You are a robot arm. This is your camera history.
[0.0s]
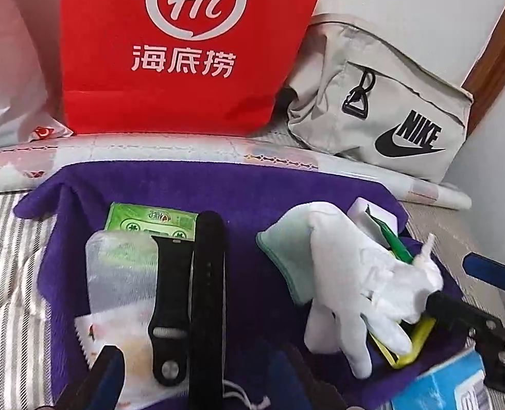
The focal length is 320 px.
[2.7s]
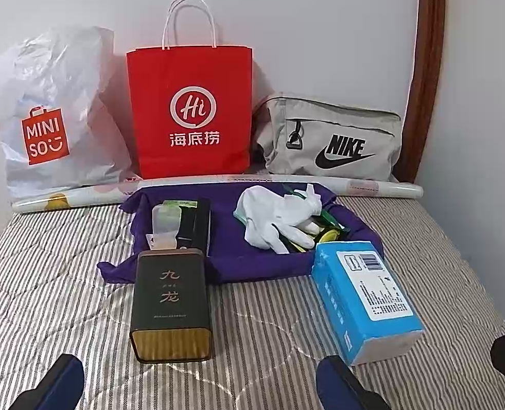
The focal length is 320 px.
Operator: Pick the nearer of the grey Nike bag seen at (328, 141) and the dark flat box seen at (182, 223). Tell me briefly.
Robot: The dark flat box is closer to the camera.
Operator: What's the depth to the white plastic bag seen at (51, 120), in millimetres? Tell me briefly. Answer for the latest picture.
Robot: It's roughly 458 millimeters from the lens.
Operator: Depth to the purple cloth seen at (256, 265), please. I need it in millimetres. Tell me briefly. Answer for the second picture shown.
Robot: Estimated at 404 millimeters.
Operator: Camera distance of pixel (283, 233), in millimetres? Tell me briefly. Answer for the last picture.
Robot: Close to 452 millimeters.
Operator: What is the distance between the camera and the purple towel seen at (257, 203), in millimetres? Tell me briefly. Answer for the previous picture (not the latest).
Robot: Close to 286 millimeters.
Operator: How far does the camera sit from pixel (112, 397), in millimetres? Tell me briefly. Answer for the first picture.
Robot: Depth: 83 millimeters.
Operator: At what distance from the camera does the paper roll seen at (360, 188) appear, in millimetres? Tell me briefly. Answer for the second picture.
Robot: Roughly 651 millimeters.
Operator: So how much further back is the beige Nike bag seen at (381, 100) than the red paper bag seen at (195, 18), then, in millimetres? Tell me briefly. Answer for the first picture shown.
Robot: That's about 110 millimeters.
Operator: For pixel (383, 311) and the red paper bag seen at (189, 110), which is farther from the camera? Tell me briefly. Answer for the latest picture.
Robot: The red paper bag seen at (189, 110) lies farther out.
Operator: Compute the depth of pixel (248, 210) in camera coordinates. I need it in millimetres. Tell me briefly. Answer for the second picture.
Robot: 452 millimeters from the camera.
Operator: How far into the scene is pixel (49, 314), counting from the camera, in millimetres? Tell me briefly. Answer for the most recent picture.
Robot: Approximately 327 millimeters.
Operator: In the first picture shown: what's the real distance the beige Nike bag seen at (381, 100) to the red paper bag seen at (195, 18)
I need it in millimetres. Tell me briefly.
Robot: Straight line: 231 millimeters.
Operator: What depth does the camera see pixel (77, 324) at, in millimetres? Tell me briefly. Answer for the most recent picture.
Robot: About 323 millimeters from the camera.
